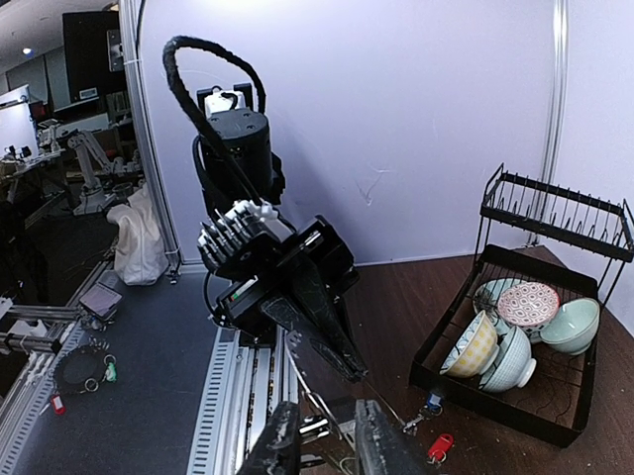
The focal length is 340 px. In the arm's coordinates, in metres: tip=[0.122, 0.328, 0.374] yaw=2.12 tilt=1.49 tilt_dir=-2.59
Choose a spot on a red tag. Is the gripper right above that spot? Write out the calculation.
Red tag: at (437, 454)
Spot straight below the gripper: below the image
Offset right in the image ~ 0.139 m
Offset up in the image ~ 0.134 m
Image right, in the arm's axes = (cos(yaw), sin(yaw)) = (cos(2.12), sin(2.12)) = (-0.522, 0.853)
Image up, in the arm's axes = (-sin(yaw), cos(yaw)) = (-0.853, -0.522)
Move = offset right * image right + offset up * image up = 0.139 * (-0.522, 0.853) + 0.134 * (-0.853, -0.522) = (-0.187, 0.049) m
New position = tip + move = (0.122, 0.328) + (-0.187, 0.049) = (-0.065, 0.377) m
Distance to move = sqrt((-0.187)**2 + 0.049**2) = 0.193 m
Lined up (within 0.02 m)? 0.193 >= 0.02, so no
